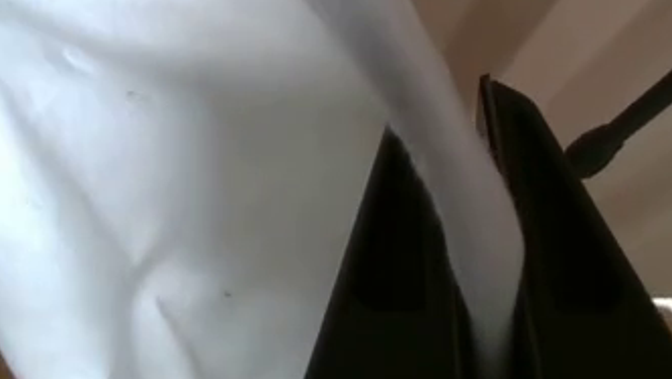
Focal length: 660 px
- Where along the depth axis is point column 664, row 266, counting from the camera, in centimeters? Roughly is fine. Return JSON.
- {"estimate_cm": 130}
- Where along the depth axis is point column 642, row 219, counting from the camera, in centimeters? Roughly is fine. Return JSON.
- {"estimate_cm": 120}
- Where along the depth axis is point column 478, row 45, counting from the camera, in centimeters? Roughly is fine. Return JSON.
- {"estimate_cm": 104}
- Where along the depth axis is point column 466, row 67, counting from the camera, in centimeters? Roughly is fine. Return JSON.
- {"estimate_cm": 110}
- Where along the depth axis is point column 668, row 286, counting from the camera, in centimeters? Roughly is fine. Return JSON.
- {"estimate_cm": 135}
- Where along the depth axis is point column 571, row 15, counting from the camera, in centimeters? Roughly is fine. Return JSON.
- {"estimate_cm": 90}
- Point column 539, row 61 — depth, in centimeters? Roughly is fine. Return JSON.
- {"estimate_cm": 101}
